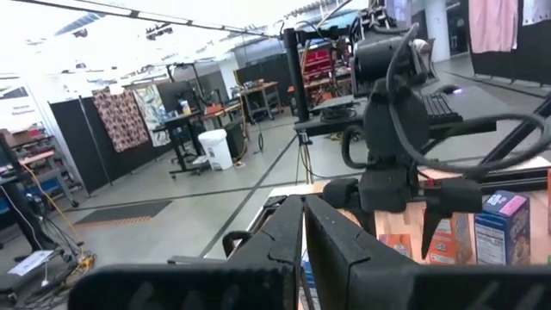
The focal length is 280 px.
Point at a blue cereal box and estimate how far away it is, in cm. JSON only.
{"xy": [502, 223], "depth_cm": 37.5}
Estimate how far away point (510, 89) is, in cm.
480.3
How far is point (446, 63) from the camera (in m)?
5.338
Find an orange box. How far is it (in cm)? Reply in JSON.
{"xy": [400, 241], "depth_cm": 38.0}
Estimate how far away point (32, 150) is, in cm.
424.4
